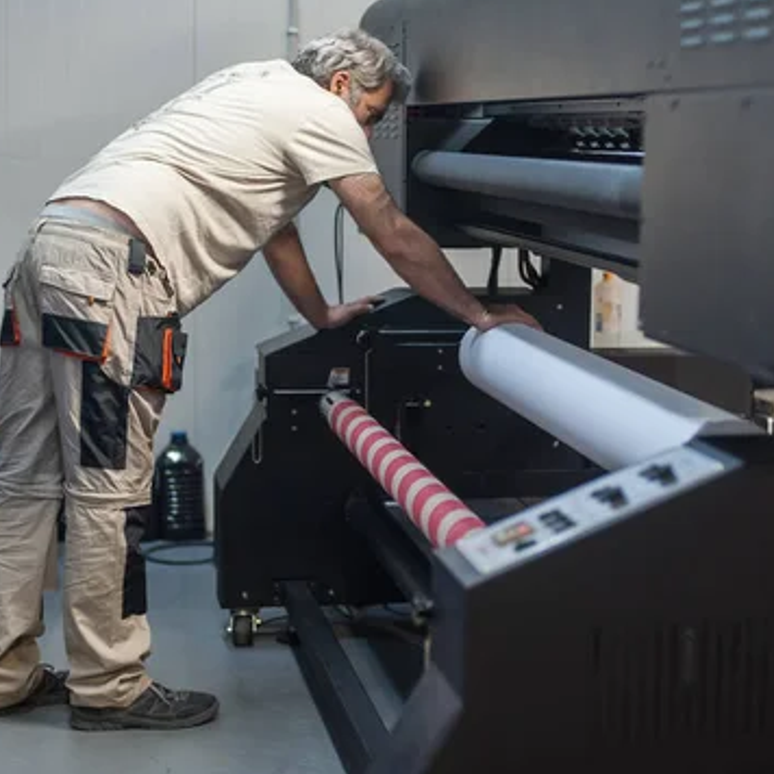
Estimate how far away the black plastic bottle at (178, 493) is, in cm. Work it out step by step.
Edges: (178, 431), (178, 542)
Actual span ~ 33.3 cm
Span in pixels = 542 - 431 = 111 px
Focal length ~ 1630 px
Distance from the camera = focal length * actual span / span in pixels = 1630 * 33.3 / 111 = 489.0 cm
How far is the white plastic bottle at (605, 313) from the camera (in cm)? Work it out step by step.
Edges: (607, 272), (607, 346)
Actual span ~ 22.2 cm
Span in pixels = 346 - 272 = 74 px
Distance from the camera = focal length * actual span / span in pixels = 1630 * 22.2 / 74 = 489.0 cm
